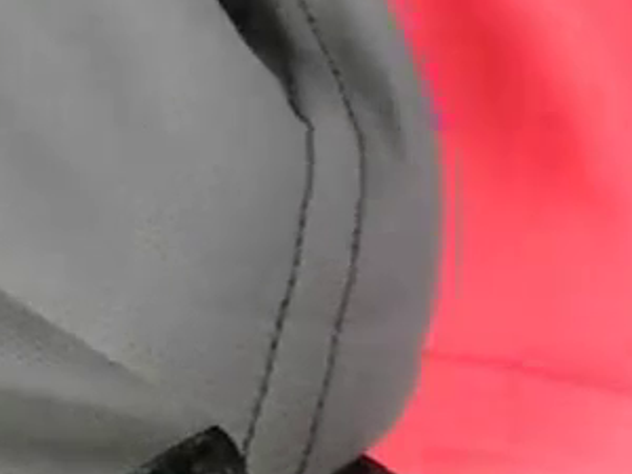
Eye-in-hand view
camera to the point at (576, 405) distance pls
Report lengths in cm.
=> I'd estimate 19.9 centimetres.
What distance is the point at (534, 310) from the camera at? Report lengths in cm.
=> Maybe 19.3 centimetres.
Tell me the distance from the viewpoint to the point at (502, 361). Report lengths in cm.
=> I'd estimate 19.7 centimetres.
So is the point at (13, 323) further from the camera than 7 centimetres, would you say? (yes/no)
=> yes
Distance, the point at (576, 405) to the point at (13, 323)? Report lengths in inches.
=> About 4.5 inches.
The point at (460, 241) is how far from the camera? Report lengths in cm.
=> 18.9 centimetres from the camera.
